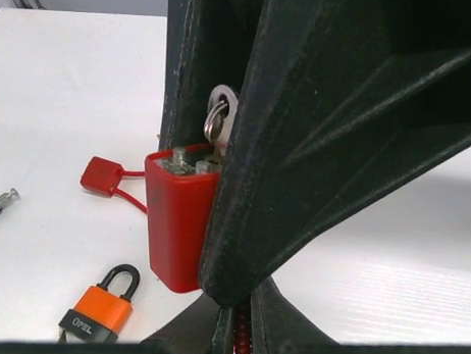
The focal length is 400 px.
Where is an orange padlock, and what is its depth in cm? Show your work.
Position in the image: (97, 320)
Endpoints: (85, 293), (122, 327)
Size in the image = √((122 - 85)² + (327 - 293)²) = 50 px
Actual size ≈ 4.3 cm
Depth = focal length × actual size / size in the image = 400 × 4.3 / 50 = 34.4 cm
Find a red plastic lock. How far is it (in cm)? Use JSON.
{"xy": [180, 194], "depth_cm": 8.4}
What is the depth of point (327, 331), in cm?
31.4
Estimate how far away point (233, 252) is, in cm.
8.2
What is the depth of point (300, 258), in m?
0.35
